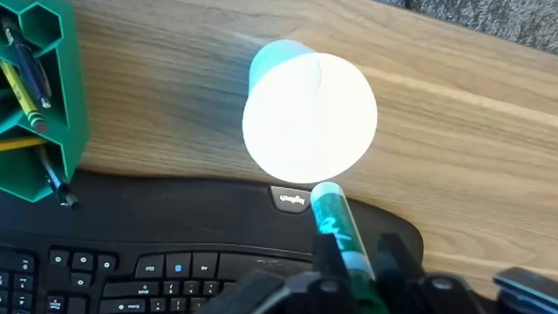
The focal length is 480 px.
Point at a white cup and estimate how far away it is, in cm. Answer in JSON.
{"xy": [310, 119], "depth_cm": 30.6}
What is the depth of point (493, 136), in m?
0.455
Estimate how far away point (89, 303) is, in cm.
43.9
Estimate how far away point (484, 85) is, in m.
0.427
